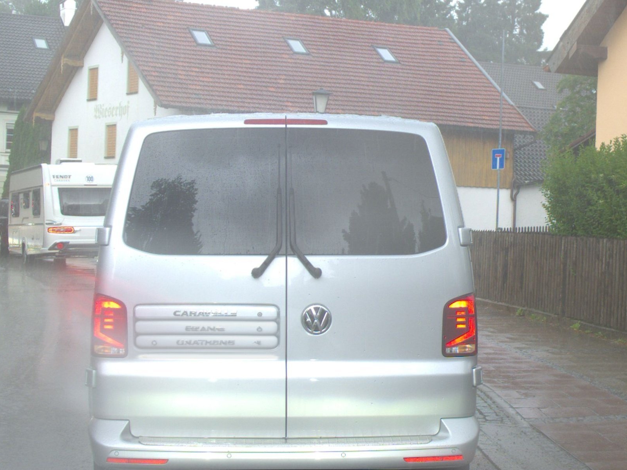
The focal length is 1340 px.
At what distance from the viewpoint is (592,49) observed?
2177 centimetres

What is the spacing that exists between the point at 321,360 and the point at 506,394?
82 centimetres

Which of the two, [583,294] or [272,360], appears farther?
[583,294]

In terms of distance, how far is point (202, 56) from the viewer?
48.1 meters

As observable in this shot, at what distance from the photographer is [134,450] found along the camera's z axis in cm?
583

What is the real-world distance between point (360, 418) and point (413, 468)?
1.04 feet

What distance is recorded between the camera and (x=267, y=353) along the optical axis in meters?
5.89

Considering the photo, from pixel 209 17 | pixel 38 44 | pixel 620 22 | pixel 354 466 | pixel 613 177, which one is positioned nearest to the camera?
pixel 354 466

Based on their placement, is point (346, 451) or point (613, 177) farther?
point (613, 177)

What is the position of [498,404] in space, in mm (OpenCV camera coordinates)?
(802, 729, 5825)

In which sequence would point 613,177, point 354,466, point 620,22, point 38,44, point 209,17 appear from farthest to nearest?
point 38,44
point 209,17
point 620,22
point 613,177
point 354,466

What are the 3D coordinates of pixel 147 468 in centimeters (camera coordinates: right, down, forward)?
(-71, 100, 580)

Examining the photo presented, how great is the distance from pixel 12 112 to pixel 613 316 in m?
57.9

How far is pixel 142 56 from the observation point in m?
46.8

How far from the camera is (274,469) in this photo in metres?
5.80

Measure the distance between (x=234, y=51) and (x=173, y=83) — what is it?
431 centimetres

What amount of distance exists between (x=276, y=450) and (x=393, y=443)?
1.69ft

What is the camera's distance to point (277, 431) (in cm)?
589

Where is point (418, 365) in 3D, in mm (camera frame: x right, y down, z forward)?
(466, 572, 5942)

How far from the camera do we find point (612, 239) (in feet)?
51.1

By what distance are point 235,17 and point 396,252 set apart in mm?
46779

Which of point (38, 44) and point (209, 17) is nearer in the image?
point (209, 17)

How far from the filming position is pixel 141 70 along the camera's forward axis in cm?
4944
